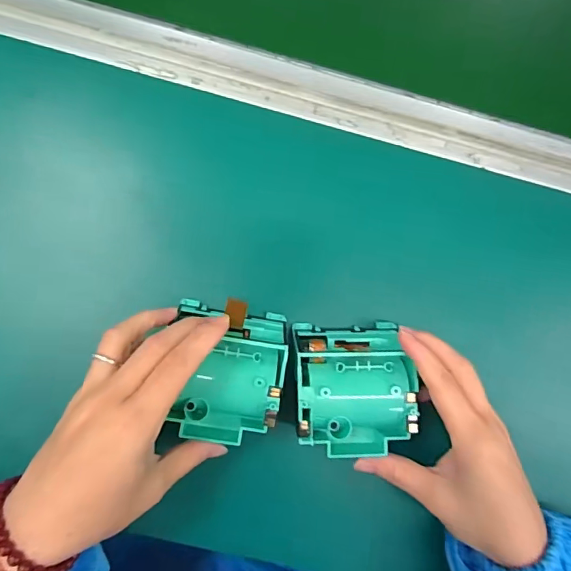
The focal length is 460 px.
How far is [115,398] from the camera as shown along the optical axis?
8.95 inches

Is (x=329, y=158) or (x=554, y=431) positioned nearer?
(x=554, y=431)

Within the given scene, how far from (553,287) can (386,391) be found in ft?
1.76

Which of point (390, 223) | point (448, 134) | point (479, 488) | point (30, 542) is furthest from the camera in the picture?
point (390, 223)

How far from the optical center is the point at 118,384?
0.766 ft

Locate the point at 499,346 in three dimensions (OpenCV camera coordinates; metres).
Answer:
(0.353, 0.100, 0.765)

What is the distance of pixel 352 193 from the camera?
84.1cm

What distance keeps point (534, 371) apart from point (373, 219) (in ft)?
1.19

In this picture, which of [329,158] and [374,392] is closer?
[374,392]

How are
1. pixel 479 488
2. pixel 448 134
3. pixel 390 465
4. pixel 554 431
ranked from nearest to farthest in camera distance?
pixel 479 488
pixel 390 465
pixel 448 134
pixel 554 431

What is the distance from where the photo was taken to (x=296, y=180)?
0.86 meters

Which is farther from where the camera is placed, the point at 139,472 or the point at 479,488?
the point at 479,488

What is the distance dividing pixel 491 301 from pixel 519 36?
0.42m

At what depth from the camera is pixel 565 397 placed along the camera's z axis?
0.69 m

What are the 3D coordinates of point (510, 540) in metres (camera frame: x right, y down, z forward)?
(0.121, 0.138, 0.251)

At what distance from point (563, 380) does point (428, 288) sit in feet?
0.82

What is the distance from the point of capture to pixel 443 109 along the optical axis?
0.34m

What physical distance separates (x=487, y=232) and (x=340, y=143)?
0.30 meters

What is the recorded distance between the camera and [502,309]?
75.8 centimetres

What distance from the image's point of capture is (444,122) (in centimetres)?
34.0

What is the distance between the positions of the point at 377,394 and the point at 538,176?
20.1 centimetres

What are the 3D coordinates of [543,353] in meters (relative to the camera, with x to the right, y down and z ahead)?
(0.398, 0.105, 0.715)

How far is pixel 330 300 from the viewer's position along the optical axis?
0.87 metres
